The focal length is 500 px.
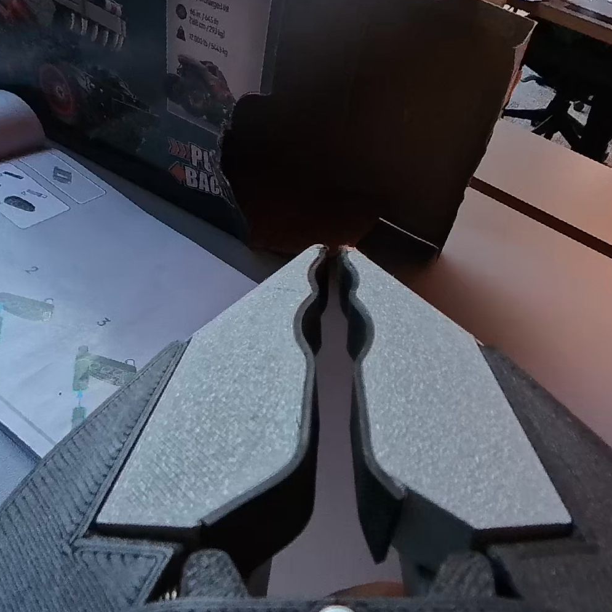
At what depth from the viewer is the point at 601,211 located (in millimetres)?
404

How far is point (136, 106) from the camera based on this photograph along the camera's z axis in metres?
0.27

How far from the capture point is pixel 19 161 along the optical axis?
29.9 centimetres

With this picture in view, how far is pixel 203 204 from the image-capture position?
0.950ft

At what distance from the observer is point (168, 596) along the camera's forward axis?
0.06 meters
